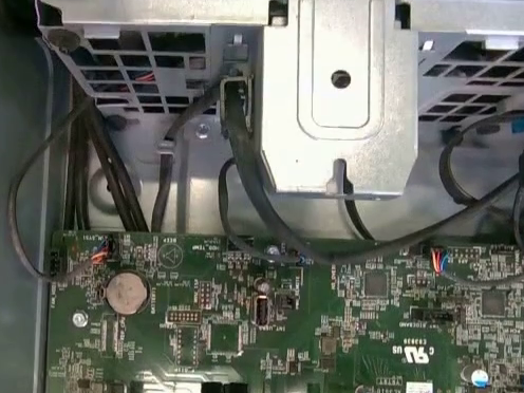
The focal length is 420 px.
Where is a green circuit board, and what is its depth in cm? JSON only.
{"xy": [316, 336], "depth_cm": 20.6}
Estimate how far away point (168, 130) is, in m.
0.222
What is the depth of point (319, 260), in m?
0.187
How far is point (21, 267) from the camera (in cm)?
18.4
